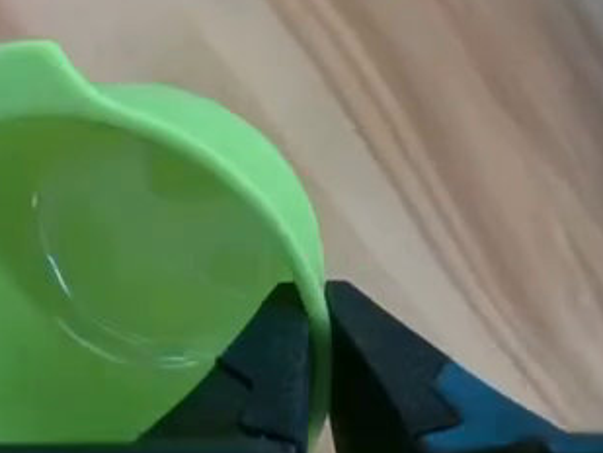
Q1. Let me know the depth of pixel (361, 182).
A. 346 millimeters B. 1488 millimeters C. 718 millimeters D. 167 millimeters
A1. D.

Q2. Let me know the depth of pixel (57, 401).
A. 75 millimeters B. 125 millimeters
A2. B.

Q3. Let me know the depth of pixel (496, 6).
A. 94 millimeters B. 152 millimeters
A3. B.

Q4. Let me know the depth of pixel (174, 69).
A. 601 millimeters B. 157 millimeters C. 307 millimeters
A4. B.

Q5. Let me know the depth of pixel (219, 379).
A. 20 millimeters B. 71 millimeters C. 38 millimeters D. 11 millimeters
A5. B.

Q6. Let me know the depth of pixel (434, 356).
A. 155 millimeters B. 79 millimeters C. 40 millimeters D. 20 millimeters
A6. B.

